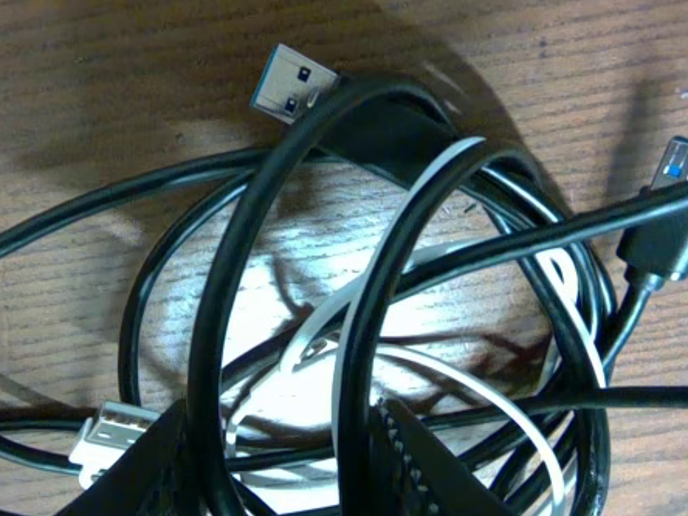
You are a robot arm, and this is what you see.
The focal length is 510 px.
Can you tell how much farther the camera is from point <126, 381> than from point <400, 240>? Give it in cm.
About 3.9 centimeters
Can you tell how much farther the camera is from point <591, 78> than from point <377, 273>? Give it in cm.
About 3.6 centimeters
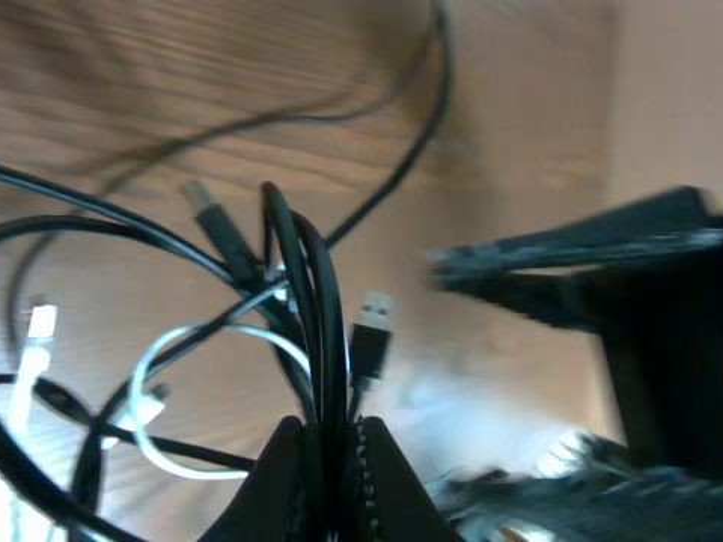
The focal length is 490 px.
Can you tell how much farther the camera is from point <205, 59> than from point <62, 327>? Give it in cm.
About 4.7 centimeters
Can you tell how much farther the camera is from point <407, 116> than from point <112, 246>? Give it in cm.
About 19.6 centimeters
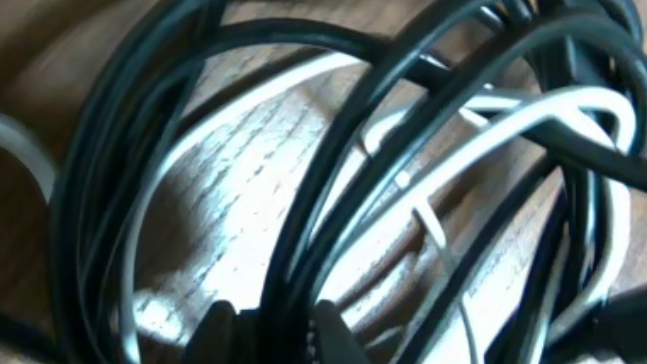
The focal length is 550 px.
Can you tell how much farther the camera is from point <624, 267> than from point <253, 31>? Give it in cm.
About 9.1 centimeters
